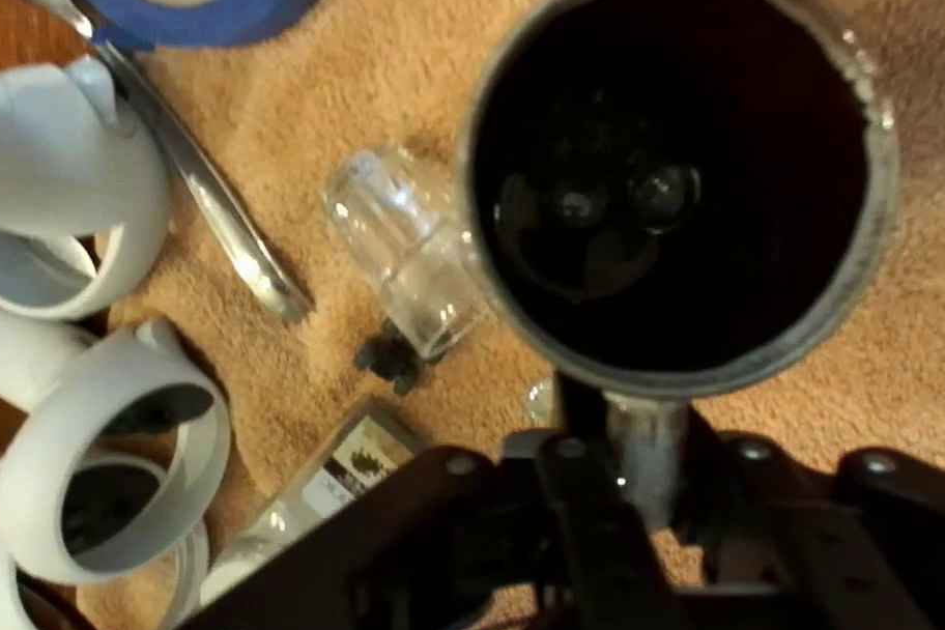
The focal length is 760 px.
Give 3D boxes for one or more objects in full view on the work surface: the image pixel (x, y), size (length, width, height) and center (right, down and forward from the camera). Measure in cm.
clear plastic container: [392, 208]; [6.9, 3.9, 3.8]; [-1.7, -2.6, 26.4] cm

